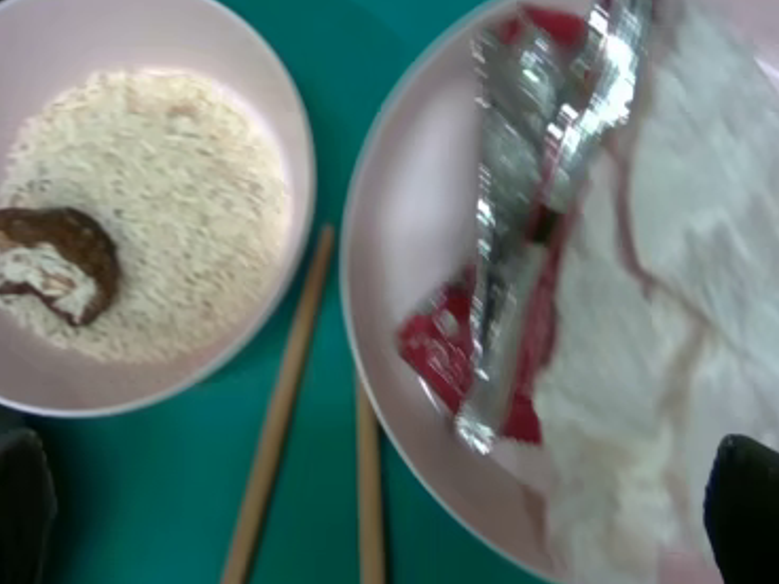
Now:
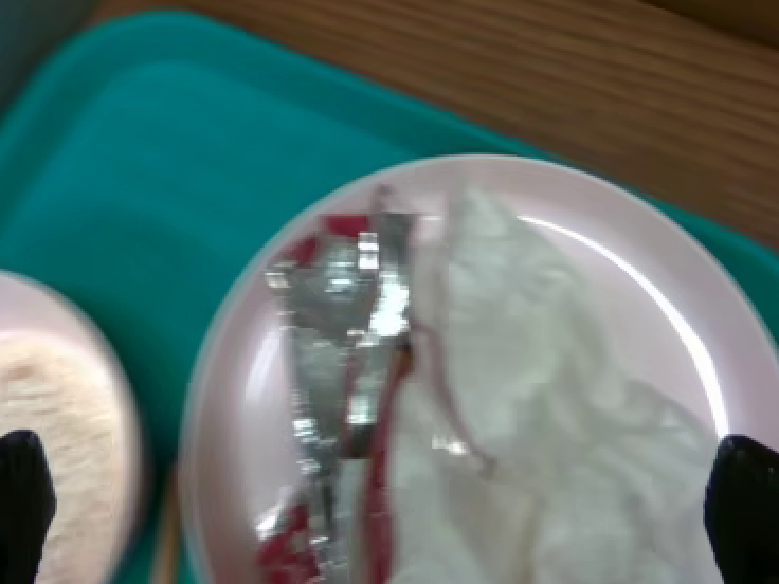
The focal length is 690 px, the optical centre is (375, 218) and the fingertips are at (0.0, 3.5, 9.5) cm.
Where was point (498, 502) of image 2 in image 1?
[656, 323]
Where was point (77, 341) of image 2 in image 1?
[250, 83]
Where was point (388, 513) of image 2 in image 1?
[551, 307]
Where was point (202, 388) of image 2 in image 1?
[367, 159]
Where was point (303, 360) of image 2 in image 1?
[487, 143]
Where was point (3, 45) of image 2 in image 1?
out of view
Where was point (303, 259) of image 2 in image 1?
[505, 38]
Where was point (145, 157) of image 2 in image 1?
out of view
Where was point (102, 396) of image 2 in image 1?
[261, 149]
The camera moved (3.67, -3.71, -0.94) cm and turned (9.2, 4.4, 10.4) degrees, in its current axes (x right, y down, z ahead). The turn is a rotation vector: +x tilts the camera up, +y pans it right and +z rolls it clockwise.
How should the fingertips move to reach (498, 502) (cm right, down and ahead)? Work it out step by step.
Match in image 1: (656, 323)
Lens distortion: small
Corrected for the turn = (656, 323) rotated by (-9.2, -4.4, -10.4) degrees = (628, 386)
Parallax in x = 628 - 498 = 130 px
Pixels from centre = 628 - 375 = 253 px
Depth = (focal length * move right - pixels from centre * move ahead) / parallax = (690 * 3.67 - 253 * (-0.94)) / 130 = (2532.3 - (-237.82)) / 130 = 2770.12 / 130 = 21.3 cm
Right of the camera = (x - centre x) * depth / focal length = (498 - 375) * 21.3 / 690 = 3.8 cm
Down from the camera = (y - centre y) * depth / focal length = (502 - 218) * 21.3 / 690 = 8.8 cm
From the fingertips = (right, down, depth) - fingertips = (3.8, 8.8, 21.3) - (0.0, 3.5, 9.5) = (3.8, 5.3, 11.8) cm
If I closed now, would that point be between the fingertips? no
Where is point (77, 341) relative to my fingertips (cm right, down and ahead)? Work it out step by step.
Match in image 1: (250, 83)
Lens distortion: small
Corrected for the turn = (250, 83) rotated by (-9.2, -4.4, -10.4) degrees = (184, 223)
Parallax in y = 223 - 341 = -118 px
Pixels from centre = 223 - 218 = 5 px
Depth = (focal length * move down - pixels from centre * move ahead) / parallax = (690 * (-3.71) - 5 * (-0.94)) / (-118) = (-2559.9 - (-4.7)) / (-118) = -2555.2 / (-118) = 21.7 cm
Right of the camera = (x - centre x) * depth / focal length = (77 - 375) * 21.7 / 690 = -9.4 cm
Down from the camera = (y - centre y) * depth / focal length = (341 - 218) * 21.7 / 690 = 3.9 cm
From the fingertips = (right, down, depth) - fingertips = (-9.4, 3.9, 21.7) - (0.0, 3.5, 9.5) = (-9.4, 0.4, 12.2) cm
If I closed now, would that point be between the fingertips? no
